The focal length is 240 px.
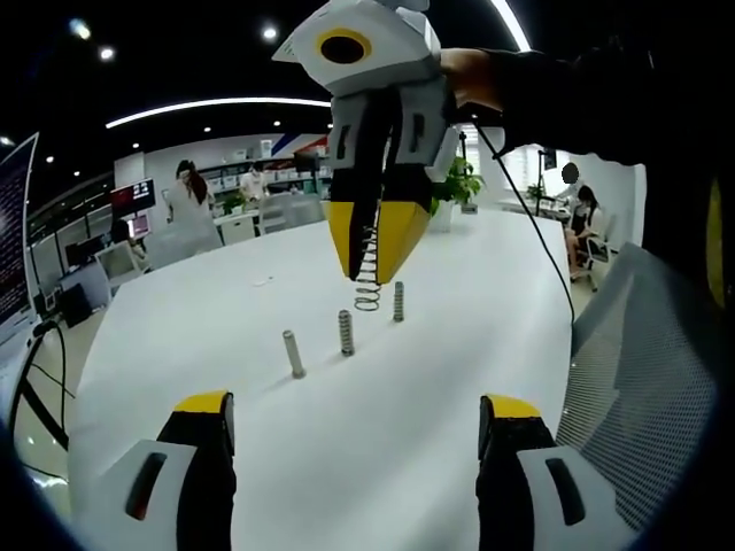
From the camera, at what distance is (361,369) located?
265 millimetres

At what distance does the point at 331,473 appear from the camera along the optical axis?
5.85 inches

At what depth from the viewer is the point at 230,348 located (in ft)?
1.001

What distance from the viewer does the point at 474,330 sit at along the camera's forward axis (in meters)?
0.313

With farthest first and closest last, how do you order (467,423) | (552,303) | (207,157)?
(207,157) > (552,303) > (467,423)

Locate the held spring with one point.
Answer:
(368, 270)

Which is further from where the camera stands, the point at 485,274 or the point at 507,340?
the point at 485,274

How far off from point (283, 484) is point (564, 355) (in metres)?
0.350

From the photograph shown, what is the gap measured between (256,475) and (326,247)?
707mm

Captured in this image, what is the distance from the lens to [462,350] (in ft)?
0.907

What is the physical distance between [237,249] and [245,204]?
273.1 cm

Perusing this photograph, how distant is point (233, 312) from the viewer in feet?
1.322

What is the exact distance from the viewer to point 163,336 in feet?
1.064

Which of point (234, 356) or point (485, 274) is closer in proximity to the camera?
point (234, 356)

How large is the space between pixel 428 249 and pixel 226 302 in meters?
0.551

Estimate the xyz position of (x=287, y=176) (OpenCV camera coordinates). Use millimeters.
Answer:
(-1574, -2339, 4675)

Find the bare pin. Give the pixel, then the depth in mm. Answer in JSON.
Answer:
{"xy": [293, 354], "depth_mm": 242}

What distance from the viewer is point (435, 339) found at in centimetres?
30.5

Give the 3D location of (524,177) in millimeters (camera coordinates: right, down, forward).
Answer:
(3237, -2144, 3673)
